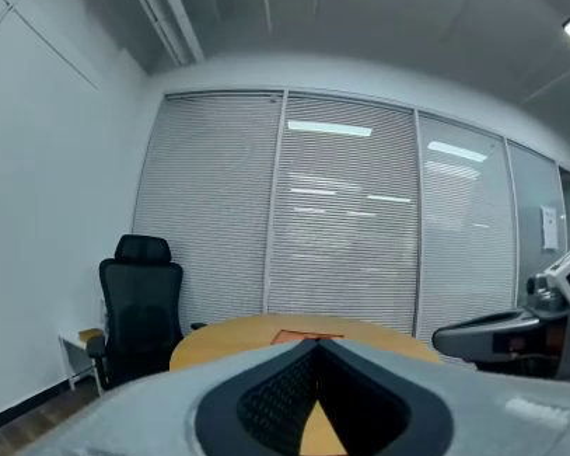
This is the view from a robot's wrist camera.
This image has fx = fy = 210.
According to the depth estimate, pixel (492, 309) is 1.21m from the camera.
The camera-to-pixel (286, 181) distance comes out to 1.50m.
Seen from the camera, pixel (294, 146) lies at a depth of 1.53m.
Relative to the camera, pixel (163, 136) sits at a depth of 1.66m.
